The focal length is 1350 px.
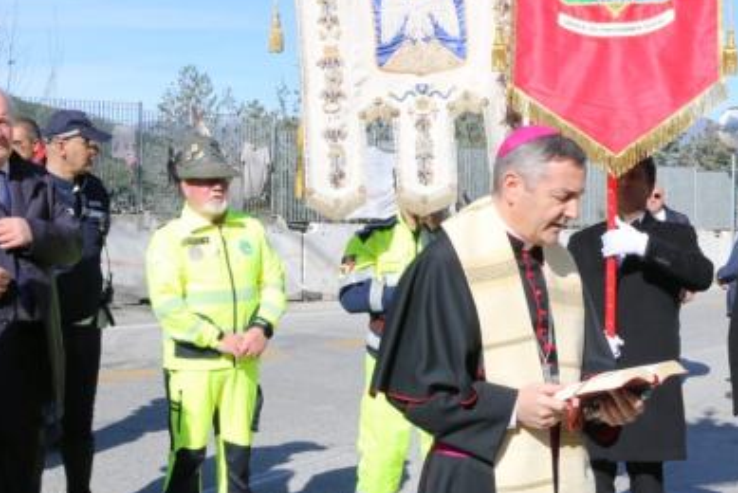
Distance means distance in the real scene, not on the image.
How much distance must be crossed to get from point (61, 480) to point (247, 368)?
233 cm

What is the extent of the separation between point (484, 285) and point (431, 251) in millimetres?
174

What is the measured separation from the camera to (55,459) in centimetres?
902

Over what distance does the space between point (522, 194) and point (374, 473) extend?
10.3 ft

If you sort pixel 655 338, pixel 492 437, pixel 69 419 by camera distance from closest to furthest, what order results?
1. pixel 492 437
2. pixel 655 338
3. pixel 69 419

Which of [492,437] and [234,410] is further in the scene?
[234,410]

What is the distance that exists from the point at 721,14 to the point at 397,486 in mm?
2674

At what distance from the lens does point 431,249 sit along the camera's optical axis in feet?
12.1

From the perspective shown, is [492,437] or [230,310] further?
[230,310]

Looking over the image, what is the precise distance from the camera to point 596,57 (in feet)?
19.8

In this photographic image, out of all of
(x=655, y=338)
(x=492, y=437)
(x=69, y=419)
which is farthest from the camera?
(x=69, y=419)

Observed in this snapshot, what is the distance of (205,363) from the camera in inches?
255

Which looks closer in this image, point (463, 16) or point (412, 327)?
point (412, 327)

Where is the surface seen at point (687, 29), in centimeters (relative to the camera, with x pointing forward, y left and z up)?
(604, -144, 98)

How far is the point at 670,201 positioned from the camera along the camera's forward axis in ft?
112

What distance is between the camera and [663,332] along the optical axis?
6.05 m

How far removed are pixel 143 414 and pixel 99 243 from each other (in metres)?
3.55

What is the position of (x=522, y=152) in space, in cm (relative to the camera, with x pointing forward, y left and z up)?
(364, -42, 25)

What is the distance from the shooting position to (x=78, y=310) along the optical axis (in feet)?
24.4

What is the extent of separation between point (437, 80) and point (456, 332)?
135 inches

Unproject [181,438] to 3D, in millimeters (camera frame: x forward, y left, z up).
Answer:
(6352, 868, -895)

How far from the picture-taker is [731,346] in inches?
239

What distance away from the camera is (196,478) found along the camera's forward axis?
6315 mm
